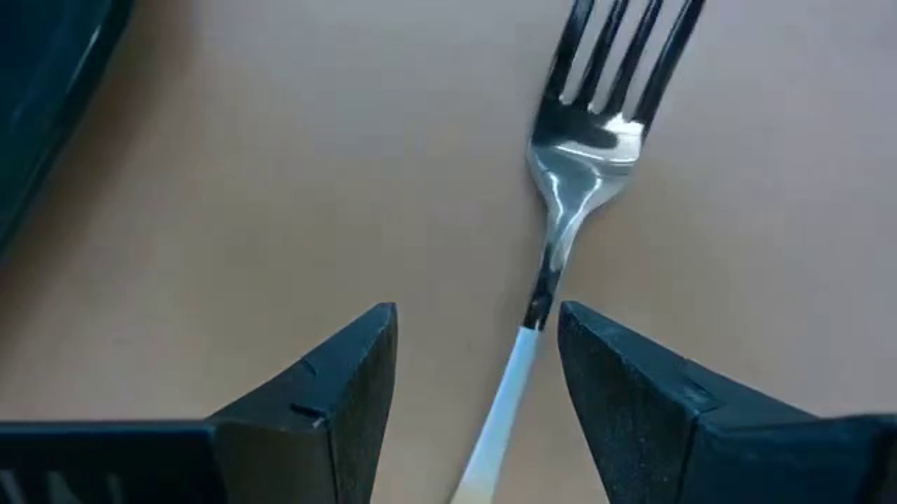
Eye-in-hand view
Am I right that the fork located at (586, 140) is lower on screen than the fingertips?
no
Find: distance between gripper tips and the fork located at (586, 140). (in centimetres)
6.1 centimetres
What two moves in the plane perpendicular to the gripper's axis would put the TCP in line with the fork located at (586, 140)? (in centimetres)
2.9 centimetres right and 4.0 centimetres up
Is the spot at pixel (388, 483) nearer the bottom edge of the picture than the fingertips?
yes
